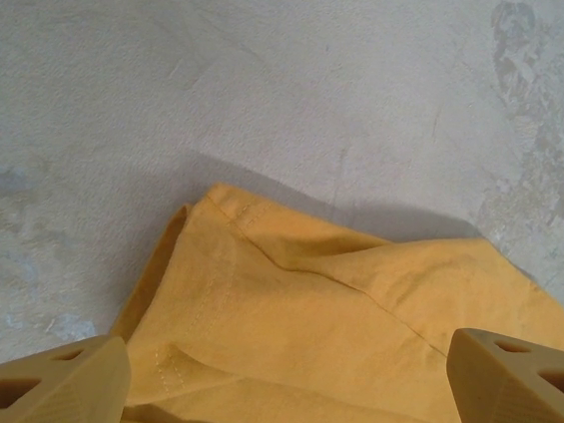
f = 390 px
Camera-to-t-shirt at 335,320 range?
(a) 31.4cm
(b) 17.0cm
b
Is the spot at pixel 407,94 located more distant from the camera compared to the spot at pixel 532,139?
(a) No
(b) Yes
a
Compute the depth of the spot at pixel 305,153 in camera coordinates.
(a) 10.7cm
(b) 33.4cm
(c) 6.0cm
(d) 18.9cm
d
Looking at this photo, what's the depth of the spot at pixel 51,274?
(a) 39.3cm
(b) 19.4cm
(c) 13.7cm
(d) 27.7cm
c
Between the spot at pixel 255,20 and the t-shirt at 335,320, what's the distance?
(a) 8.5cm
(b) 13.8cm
b
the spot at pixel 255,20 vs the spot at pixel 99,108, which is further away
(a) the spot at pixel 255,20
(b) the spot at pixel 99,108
a
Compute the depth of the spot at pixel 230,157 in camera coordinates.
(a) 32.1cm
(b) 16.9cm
b
